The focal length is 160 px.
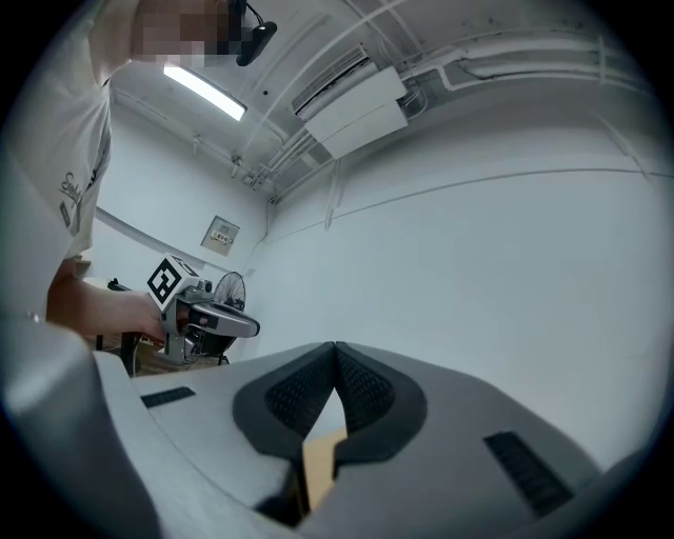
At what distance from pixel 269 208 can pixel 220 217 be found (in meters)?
0.892

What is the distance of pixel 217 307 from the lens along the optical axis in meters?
0.221

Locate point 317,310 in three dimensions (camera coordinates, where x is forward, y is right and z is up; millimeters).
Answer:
(1145, -153, -318)

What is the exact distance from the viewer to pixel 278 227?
236.2 centimetres

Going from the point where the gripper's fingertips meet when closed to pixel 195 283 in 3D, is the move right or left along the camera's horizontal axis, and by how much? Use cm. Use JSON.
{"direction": "left", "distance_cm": 21.8}

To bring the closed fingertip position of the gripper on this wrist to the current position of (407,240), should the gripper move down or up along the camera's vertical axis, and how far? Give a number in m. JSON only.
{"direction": "up", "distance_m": 0.209}

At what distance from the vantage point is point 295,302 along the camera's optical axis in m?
1.353

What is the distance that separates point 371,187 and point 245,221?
2.221 metres

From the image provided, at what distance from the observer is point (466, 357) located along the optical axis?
0.491 metres

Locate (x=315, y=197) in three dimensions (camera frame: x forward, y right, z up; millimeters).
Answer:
(1935, -294, 892)

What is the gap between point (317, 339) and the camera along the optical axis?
1.036m

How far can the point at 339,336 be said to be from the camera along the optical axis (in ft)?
3.074

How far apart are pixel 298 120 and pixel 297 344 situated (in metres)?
2.456

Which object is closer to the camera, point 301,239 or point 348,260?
point 348,260

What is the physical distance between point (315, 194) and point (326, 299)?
147.8cm

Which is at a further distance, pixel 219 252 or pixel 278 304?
pixel 219 252

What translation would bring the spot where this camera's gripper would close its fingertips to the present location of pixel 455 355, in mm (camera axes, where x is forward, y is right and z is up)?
(417, 493, -314)

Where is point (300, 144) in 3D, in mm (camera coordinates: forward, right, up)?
(1686, -472, 1535)

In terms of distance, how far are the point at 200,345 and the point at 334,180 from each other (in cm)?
183.1

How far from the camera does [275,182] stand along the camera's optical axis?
2.424 meters

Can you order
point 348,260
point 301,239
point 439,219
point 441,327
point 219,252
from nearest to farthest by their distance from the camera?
point 441,327, point 439,219, point 348,260, point 301,239, point 219,252

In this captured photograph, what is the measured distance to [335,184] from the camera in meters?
1.635

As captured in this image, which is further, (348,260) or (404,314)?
(348,260)

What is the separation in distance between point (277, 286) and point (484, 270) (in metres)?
1.732

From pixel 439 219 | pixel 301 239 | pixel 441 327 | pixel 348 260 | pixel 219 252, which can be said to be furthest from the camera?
pixel 219 252

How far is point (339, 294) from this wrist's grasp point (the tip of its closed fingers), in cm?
97.4

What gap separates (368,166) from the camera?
4.856ft
